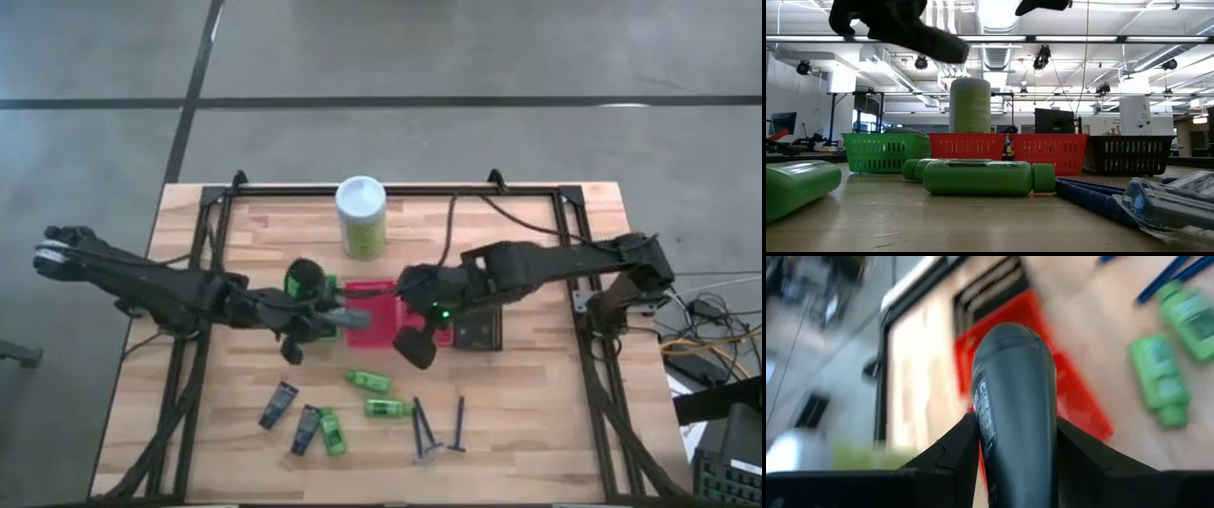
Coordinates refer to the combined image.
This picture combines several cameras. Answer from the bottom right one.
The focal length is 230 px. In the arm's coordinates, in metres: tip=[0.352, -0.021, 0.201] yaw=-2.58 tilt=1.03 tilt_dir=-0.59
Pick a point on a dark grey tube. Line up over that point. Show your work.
Dark grey tube: at (1015, 375)
Going straight down, the gripper lands at: (1012, 423)
Gap right in the picture ≈ 0.019 m
Gap up in the picture ≈ 0.002 m
Picture right, in the arm's axes = (cos(yaw), sin(yaw)) = (cos(-2.58), sin(-2.58)) = (-0.846, -0.533)
Picture up, in the arm's axes = (-sin(yaw), cos(yaw)) = (0.533, -0.846)
Move = gap right × picture right + gap up × picture up = 0.019 × (-0.846, -0.533) + 0.002 × (0.533, -0.846) = (-0.015, -0.012) m
Target = tip + move = (0.352, -0.021) + (-0.015, -0.012) = (0.337, -0.033) m
Length of the move = √((-0.015)² + (-0.012)²) = 0.019 m
Lined up already (within 0.02 m)? 0.019 < 0.02, so yes
